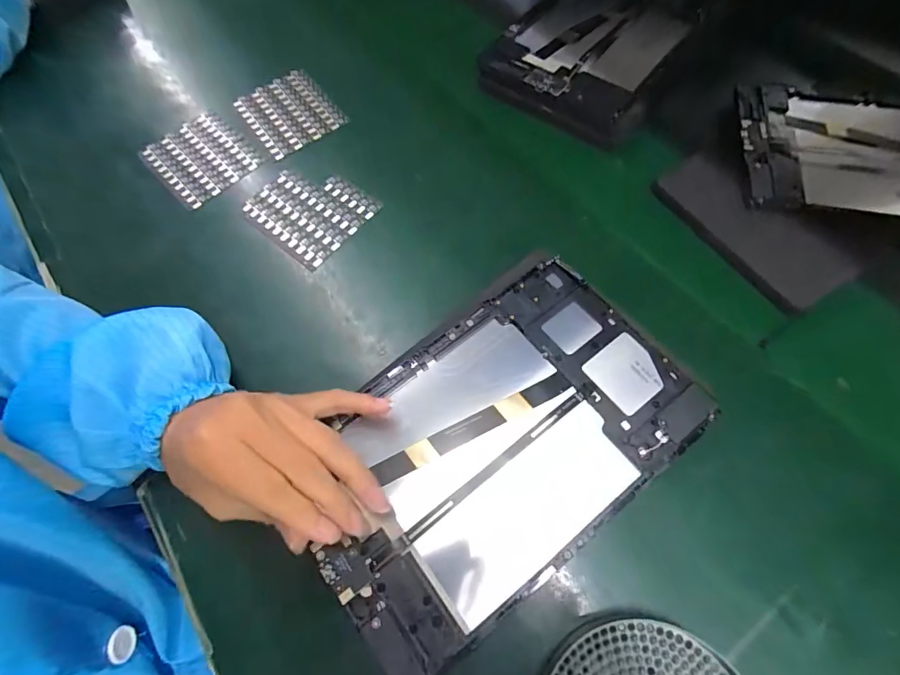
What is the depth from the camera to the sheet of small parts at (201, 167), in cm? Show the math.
Opposite edges: (163, 183), (241, 133)
Actual size across the line of sight ≈ 8.7 cm
Size in the image = √((241 - 163)² + (183 - 133)²) = 93 px
Focal length ≈ 450 px
Distance from the camera = focal length × actual size / size in the image = 450 × 8.7 / 93 = 42.1 cm
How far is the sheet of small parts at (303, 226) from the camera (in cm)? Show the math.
Opposite edges: (279, 246), (346, 180)
Actual size across the line of sight ≈ 8.0 cm
Size in the image = √((346 - 279)² + (246 - 180)²) = 94 px
Distance from the camera = focal length × actual size / size in the image = 450 × 8.0 / 94 = 38.3 cm
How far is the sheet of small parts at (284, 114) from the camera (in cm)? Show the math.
Opposite edges: (253, 133), (326, 93)
Actual size across the line of sight ≈ 8.0 cm
Size in the image = √((326 - 253)² + (133 - 93)²) = 83 px
Distance from the camera = focal length × actual size / size in the image = 450 × 8.0 / 83 = 43.4 cm
